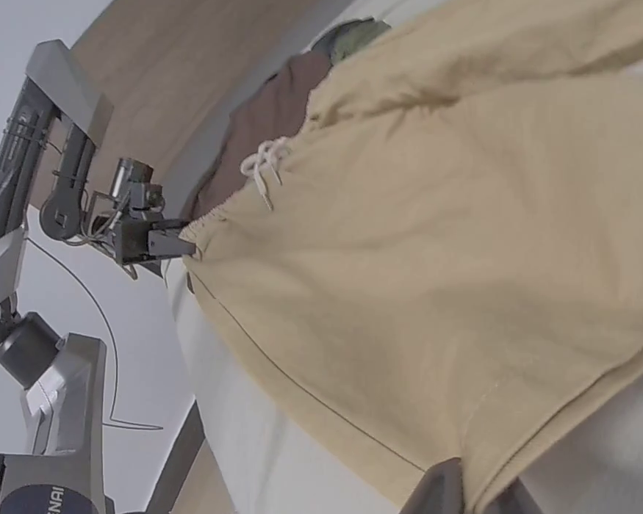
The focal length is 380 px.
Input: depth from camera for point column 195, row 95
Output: 39.3 in
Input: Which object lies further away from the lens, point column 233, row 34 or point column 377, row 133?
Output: Point column 233, row 34
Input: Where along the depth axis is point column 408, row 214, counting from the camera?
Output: 8.4 in
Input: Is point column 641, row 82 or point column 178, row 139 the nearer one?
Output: Point column 641, row 82
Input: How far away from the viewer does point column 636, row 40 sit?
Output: 6.0 in
